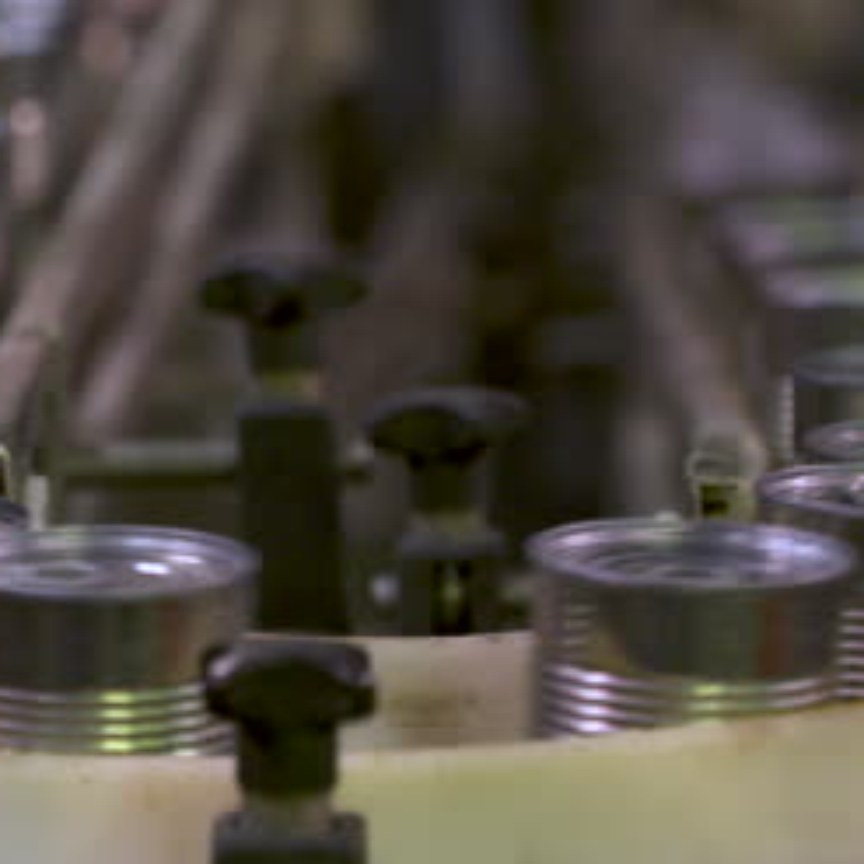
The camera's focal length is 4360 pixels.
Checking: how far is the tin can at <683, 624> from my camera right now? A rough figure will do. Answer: approximately 1026 mm
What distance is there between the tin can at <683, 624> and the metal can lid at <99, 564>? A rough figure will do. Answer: approximately 144 mm
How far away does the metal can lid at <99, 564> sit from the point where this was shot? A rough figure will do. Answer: approximately 1070 mm
